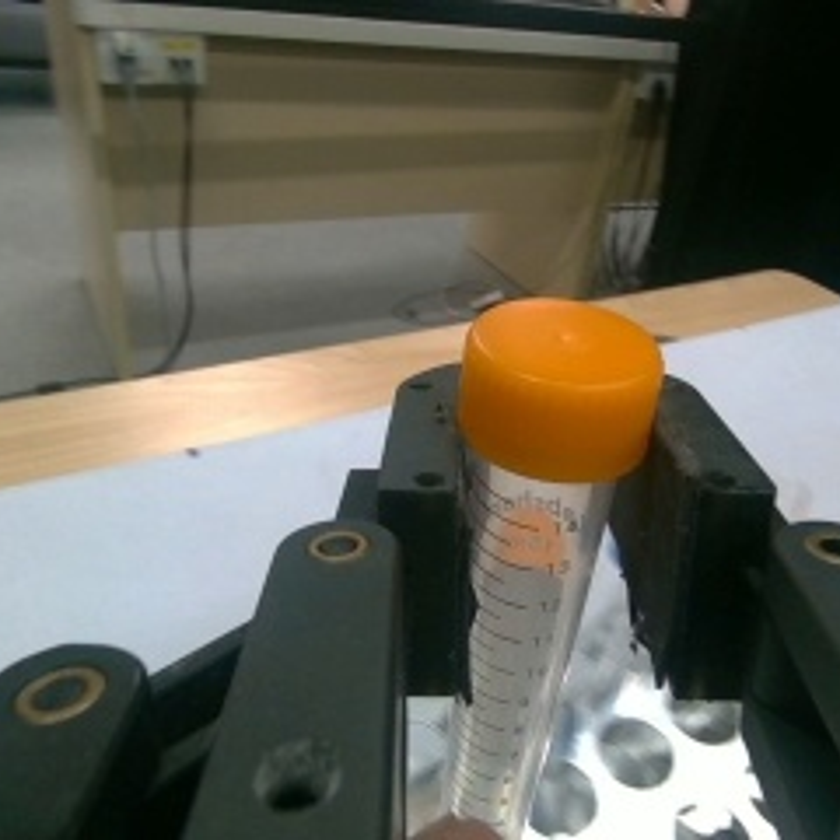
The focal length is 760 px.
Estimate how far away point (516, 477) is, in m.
0.09
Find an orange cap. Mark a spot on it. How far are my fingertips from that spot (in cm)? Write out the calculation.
Where the fingertips would meet: pixel (529, 433), depth ≈ 11.2 cm
Orange cap: pixel (561, 362), depth ≈ 8.8 cm
Ahead = object depth - fingertip depth = 8.8 - 11.2 = -2.4 cm
Right of the fingertips ≈ 0.2 cm
Down from the fingertips ≈ -0.9 cm
Total distance = sqrt(ahead^2 + right^2 + down^2) = sqrt((-2.4)^2 + 0.2^2 + (-0.9)^2) = 2.6 cm
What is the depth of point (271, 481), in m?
0.35
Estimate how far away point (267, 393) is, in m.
0.44
